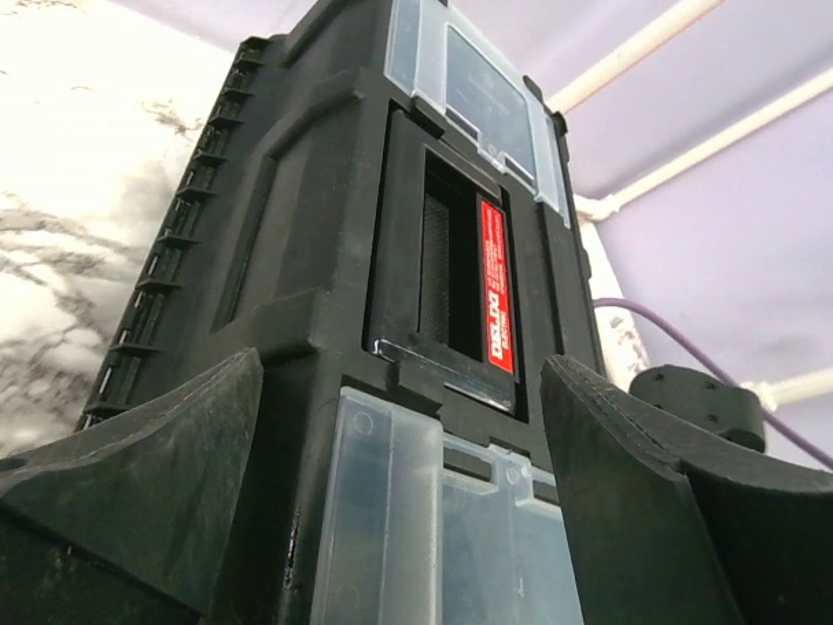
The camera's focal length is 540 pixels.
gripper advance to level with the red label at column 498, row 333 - 0.045 m
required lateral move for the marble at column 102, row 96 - Left
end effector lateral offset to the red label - 0.033 m right
